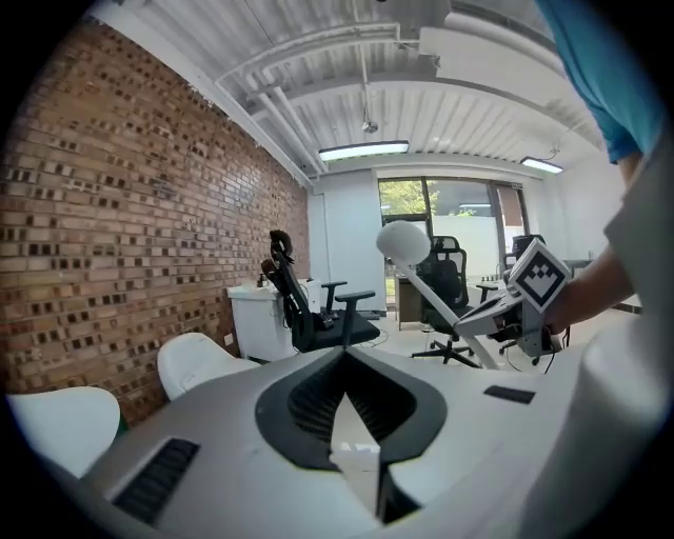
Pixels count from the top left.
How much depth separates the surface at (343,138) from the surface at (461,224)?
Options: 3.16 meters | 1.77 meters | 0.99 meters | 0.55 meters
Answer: 0.55 meters
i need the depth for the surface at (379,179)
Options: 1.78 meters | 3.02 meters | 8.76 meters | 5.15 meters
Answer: 3.02 meters
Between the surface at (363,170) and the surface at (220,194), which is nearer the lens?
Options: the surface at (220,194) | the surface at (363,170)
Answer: the surface at (220,194)
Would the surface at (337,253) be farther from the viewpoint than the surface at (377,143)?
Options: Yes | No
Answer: Yes
